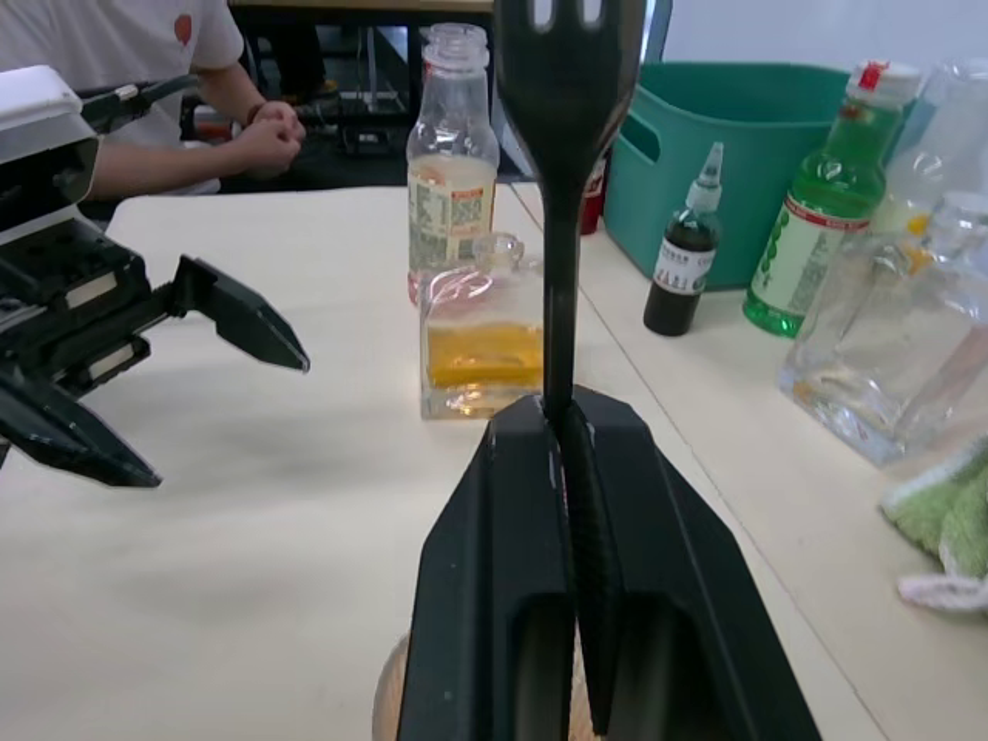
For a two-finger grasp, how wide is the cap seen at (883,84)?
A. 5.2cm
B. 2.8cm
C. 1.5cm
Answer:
B. 2.8cm
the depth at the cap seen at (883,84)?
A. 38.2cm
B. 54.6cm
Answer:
A. 38.2cm
